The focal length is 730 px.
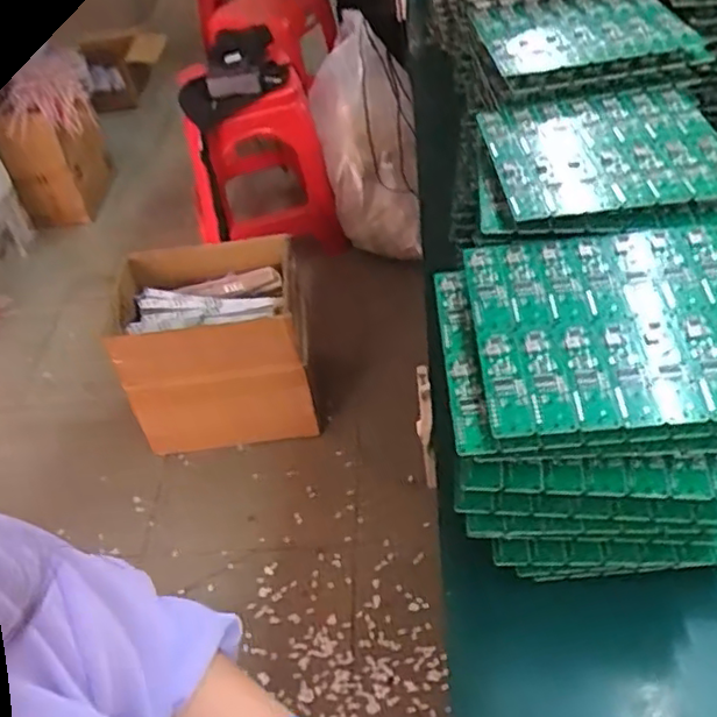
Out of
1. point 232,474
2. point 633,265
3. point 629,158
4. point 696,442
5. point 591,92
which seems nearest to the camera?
point 696,442

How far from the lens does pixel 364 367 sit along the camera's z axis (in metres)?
1.554

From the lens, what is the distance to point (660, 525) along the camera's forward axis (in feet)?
1.338

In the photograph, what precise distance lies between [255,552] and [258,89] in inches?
34.76

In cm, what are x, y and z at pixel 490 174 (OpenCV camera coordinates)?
(9.1, -12.8, 50.4)

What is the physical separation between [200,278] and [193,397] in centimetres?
23.1

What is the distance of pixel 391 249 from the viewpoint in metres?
1.757

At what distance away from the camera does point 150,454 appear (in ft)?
4.802

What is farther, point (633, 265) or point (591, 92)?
point (591, 92)

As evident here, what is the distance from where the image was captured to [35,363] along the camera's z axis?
5.179 feet

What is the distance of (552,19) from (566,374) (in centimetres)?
37.3

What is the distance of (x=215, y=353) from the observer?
4.104ft

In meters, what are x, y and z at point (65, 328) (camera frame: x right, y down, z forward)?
(-0.643, -0.065, 1.601)

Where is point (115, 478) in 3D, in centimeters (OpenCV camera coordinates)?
(-49.4, 24.5, 148.3)

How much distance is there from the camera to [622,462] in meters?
0.393

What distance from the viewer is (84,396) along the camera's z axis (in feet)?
5.020

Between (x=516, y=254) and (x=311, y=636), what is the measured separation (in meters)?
0.894

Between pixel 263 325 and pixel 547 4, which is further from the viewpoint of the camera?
pixel 263 325

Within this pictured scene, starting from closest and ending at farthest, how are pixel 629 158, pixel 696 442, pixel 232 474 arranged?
pixel 696 442 → pixel 629 158 → pixel 232 474

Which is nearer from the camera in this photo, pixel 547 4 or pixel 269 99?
pixel 547 4

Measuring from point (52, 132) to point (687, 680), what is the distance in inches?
67.15

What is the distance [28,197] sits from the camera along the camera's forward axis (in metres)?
1.829

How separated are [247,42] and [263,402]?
2.449 ft
